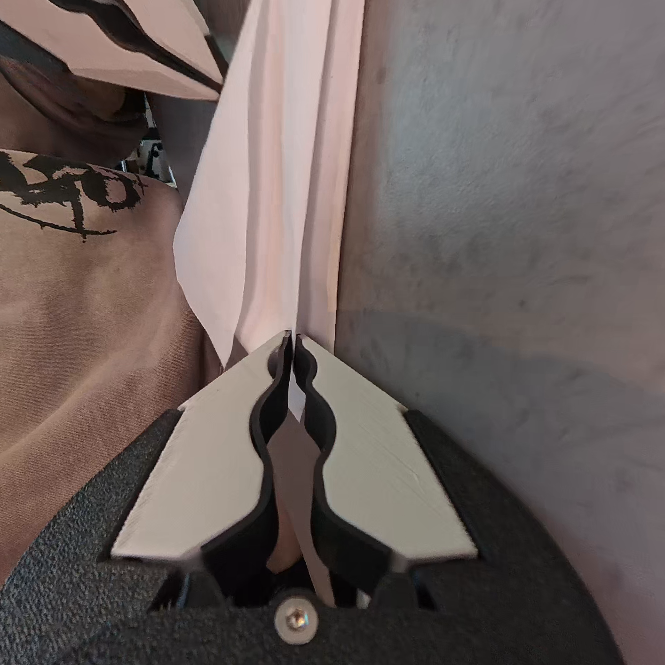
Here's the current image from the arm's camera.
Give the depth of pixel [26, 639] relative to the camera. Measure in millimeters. about 44 mm
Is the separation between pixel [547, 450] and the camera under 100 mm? yep
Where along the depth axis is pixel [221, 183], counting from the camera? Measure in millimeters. about 157 mm
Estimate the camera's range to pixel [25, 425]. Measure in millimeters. about 203 mm
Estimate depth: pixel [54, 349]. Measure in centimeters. about 23 cm
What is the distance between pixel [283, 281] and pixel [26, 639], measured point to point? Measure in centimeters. about 12 cm
